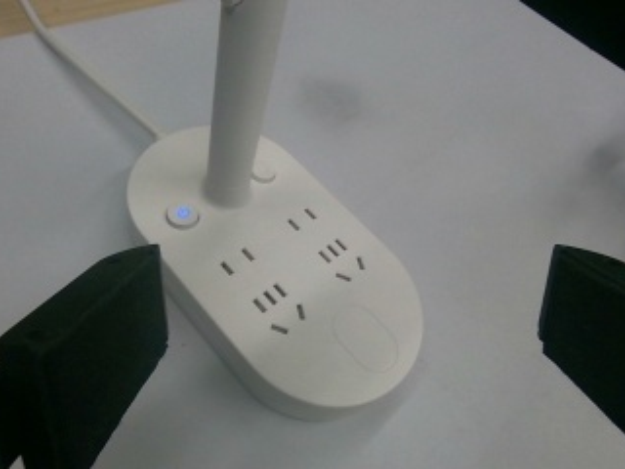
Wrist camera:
[request] Need depth of the spot at pixel 594,227 from the camera. (in inches)
[reply] 13.2 inches
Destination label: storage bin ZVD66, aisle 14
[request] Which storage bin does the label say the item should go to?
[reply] Bin ZVD66
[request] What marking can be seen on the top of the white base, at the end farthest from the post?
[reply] There is a faint outline of an elongated oval.
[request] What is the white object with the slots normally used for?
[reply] It is used for plugging in electrical devices.
[request] Pick the nearer of the spot at pixel 541,163 and the stem seen at 243,96.
[reply] the stem seen at 243,96
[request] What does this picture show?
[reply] A white power strip with a rounded base, socket slots and an upright post sits on a pale surface, with dark gripper fingers at the edges of the view.
[request] How far from the camera would you say the small button seen at 184,212 is? (in inches)
[reply] 8.2 inches
